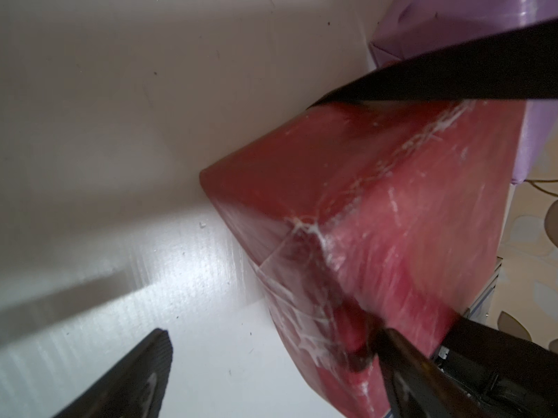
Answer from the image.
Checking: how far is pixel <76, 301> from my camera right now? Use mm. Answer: 96 millimeters
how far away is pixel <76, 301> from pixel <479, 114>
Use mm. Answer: 183 millimeters
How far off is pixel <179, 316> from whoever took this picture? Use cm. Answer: 12.5 centimeters
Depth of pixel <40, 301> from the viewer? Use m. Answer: 0.090 meters
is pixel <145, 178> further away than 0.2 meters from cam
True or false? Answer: false
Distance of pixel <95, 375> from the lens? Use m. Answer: 0.107 meters
